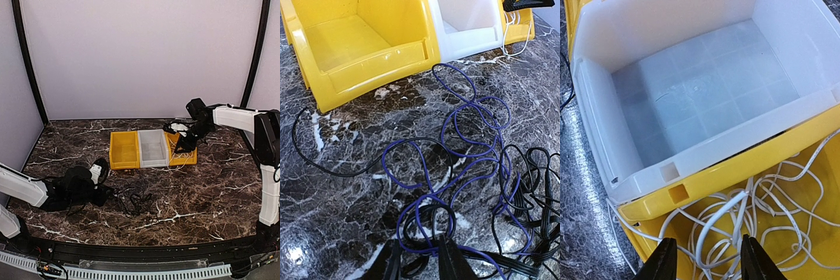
Along the gripper's pointing direction, would the white bin located at (702,101) lie beyond a 0.06 m advance? Format: JSON
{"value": true}
sideways offset the white bin located at (702,101) vs gripper
Measure in m. Format: JSON Count right as positive.
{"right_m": -0.006}
